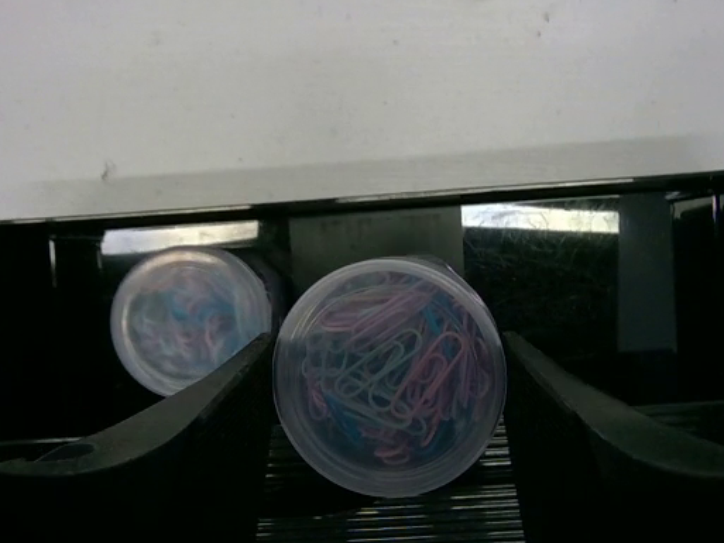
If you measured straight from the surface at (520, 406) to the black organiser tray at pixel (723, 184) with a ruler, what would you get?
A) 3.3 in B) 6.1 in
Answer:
B
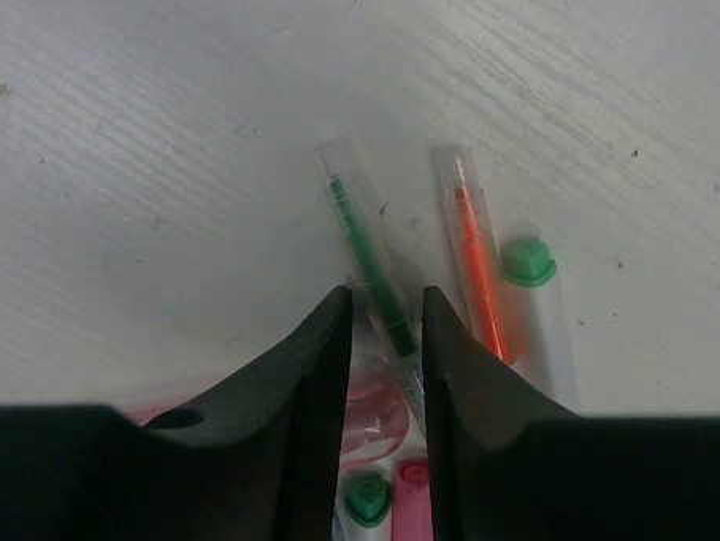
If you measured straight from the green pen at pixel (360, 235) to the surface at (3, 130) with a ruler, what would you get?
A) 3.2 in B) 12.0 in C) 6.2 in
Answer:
A
